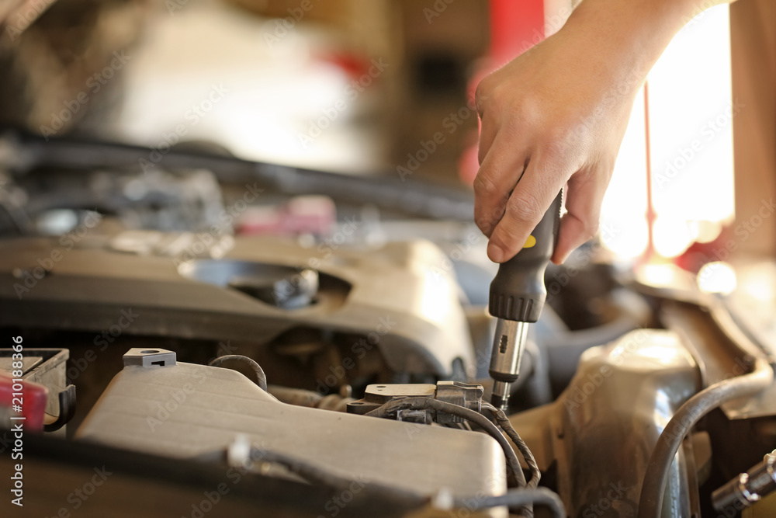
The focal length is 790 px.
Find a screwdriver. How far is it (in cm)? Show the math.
Location: (519, 301)
Endpoints: (491, 402), (561, 191)
Size in pixels = sqrt((561 - 491)**2 + (402 - 191)**2) = 222 px
Physical size ~ 14.5 cm
Distance from the camera = focal length * physical size / size in pixels = 790 * 14.5 / 222 = 51.6 cm
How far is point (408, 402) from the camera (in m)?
0.433
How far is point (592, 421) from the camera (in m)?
0.521
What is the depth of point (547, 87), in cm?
46.6
